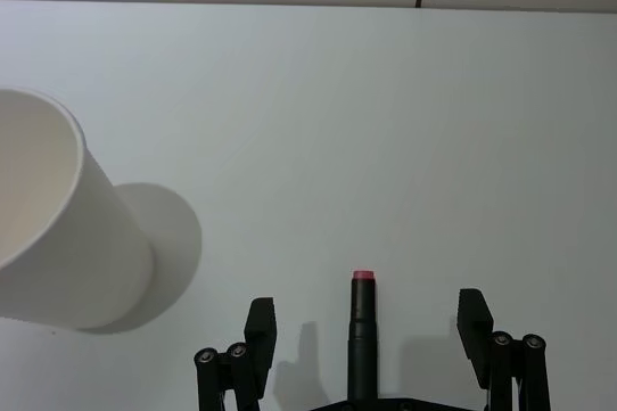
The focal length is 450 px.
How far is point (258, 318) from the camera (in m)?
0.161
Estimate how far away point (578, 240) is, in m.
0.332
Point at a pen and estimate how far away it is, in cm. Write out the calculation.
Position in the image: (359, 340)
Opposite edges: (348, 335), (377, 335)
Size in the image = 377 - 348 = 29 px
True size ~ 1.8 cm
Depth = focal length * true size / size in the image = 450 * 1.8 / 29 = 27.9 cm
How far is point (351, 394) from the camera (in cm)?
26.0
